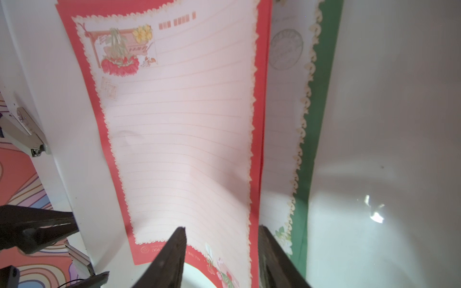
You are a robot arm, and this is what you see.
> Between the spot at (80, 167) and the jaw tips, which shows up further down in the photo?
the jaw tips
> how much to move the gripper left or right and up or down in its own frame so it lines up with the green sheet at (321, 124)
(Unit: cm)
5.8 centimeters right, 5.5 centimeters up
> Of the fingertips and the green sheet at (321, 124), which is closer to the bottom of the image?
the fingertips
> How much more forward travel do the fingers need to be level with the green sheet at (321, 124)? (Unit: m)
~0.027 meters
